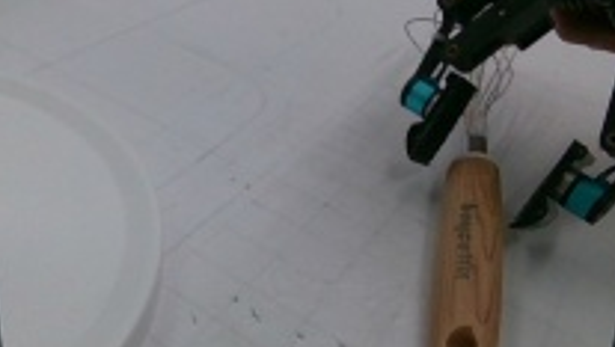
the wooden handle depth estimate - 9 inches
camera range to the surface at (316, 158) - 12 inches
the surface at (158, 306) depth value - 8 inches
